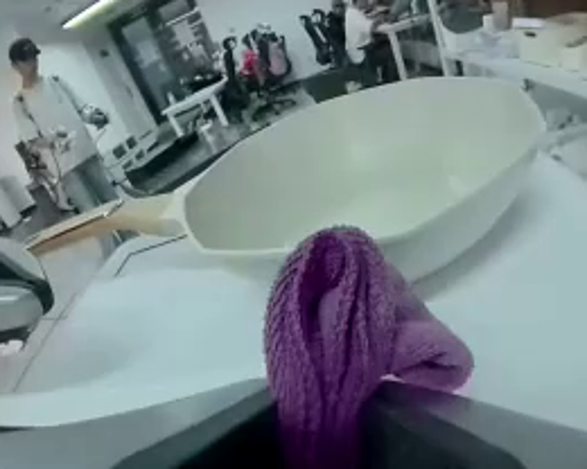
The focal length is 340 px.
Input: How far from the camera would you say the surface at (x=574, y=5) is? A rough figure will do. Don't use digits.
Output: one hundred twenty-one centimetres
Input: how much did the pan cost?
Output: Can't tell from a photo
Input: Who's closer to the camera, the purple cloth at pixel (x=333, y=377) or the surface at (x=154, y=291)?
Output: the purple cloth at pixel (x=333, y=377)
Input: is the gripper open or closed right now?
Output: Closed on something
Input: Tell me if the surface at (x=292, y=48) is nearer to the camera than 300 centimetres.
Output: no
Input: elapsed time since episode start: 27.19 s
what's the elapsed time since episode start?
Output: 27.19 s
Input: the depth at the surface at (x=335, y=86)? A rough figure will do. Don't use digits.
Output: two hundred thirteen centimetres
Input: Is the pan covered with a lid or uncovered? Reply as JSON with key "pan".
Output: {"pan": "uncovered"}
